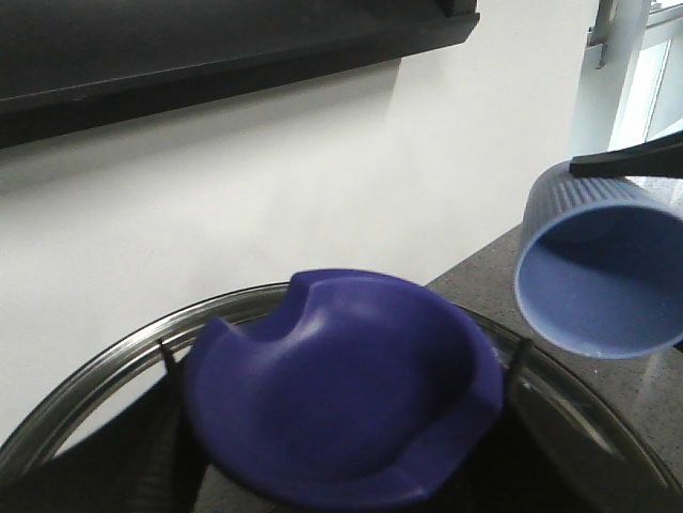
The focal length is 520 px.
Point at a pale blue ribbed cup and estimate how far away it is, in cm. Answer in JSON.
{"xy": [599, 271], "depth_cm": 29.4}
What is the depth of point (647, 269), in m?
0.275
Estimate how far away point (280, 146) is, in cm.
41.7
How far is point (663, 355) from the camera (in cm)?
54.7
